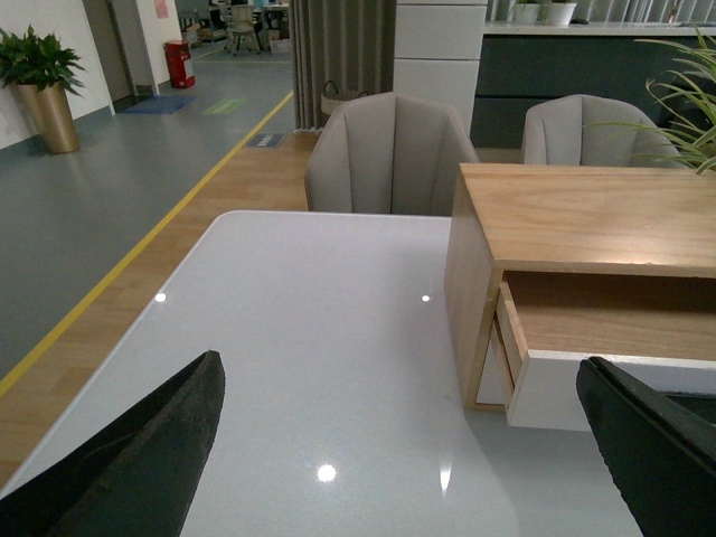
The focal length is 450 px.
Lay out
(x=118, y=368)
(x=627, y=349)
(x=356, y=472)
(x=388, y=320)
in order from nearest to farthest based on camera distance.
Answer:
(x=627, y=349) < (x=356, y=472) < (x=118, y=368) < (x=388, y=320)

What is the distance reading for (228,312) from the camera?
2.271 ft

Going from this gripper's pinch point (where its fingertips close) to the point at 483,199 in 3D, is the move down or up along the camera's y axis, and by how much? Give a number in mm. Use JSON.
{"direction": "up", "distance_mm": 108}

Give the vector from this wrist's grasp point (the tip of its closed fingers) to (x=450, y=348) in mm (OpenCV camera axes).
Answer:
(120, 81, 521)

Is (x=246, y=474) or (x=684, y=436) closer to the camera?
(x=684, y=436)

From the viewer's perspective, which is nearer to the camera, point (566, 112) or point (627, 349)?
point (627, 349)

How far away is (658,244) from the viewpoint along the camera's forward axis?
424mm

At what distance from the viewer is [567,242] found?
427mm

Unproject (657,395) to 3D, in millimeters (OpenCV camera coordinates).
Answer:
(57, 23, 84)

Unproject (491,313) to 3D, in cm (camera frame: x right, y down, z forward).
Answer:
(13.0, 3.8, 43.4)

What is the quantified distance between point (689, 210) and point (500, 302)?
274 mm

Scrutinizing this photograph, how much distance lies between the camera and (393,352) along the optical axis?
0.614 meters

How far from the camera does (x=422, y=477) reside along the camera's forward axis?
1.500 feet

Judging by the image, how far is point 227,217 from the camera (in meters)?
0.981

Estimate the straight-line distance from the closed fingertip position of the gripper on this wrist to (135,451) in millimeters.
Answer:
55

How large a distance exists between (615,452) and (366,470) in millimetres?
415

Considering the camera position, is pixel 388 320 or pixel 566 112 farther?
pixel 566 112

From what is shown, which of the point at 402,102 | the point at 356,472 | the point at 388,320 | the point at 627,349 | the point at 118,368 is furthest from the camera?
the point at 402,102

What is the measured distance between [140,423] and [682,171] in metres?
0.743

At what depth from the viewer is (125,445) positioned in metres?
0.069

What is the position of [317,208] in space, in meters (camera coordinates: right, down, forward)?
(-0.106, -0.174, 1.173)

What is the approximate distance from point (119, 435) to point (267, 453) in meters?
0.447

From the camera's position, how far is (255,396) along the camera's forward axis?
21.63 inches

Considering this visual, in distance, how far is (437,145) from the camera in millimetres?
1147

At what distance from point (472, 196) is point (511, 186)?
66 mm

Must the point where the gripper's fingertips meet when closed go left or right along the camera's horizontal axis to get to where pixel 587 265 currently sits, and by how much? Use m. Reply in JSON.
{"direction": "right", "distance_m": 0.197}

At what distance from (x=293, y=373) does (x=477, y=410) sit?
0.768 ft
